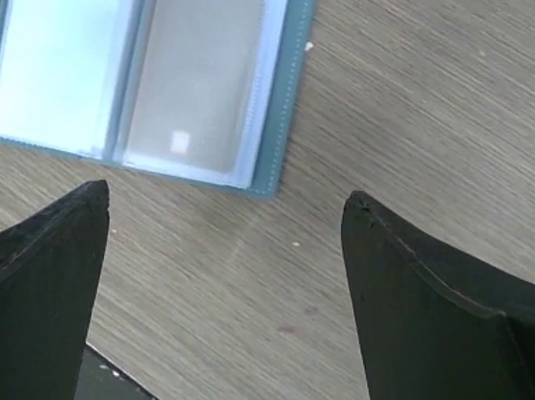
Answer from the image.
[request] Quick one: left or right to line the gripper up with the light-blue card holder near (140, 80)?
[reply] left
[request] Out of reach or not: with a 0.09 meters straight-line reach from the fingertips, is the credit cards out of reach?
[reply] yes
[request] Is it true that advancing the gripper 0.2 meters would make its fingertips undershoot the light-blue card holder near (140, 80)?
[reply] no
